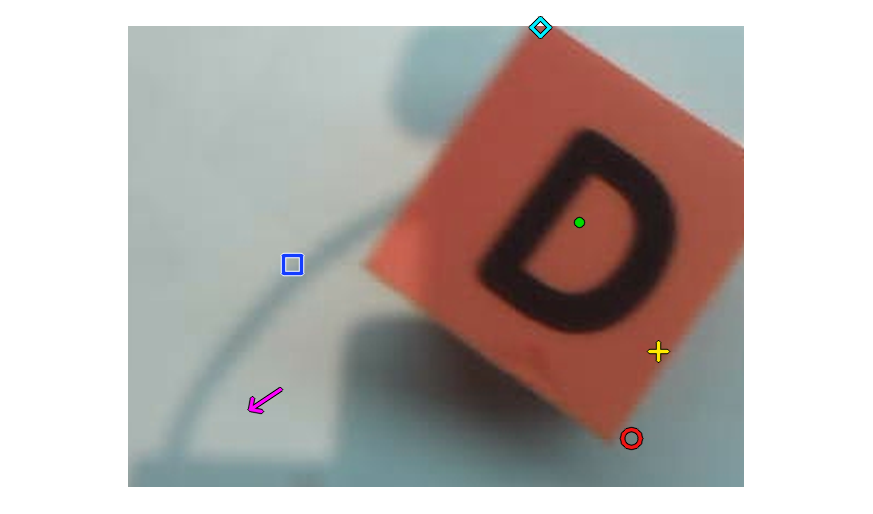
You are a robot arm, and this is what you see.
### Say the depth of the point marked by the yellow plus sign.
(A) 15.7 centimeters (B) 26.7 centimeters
A

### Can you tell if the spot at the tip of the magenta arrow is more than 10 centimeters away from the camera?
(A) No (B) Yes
B

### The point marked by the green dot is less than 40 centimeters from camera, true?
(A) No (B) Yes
B

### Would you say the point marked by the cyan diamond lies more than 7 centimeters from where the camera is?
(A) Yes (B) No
A

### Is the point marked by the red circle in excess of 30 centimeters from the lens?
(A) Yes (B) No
B

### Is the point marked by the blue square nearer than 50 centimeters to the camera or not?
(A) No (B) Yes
B

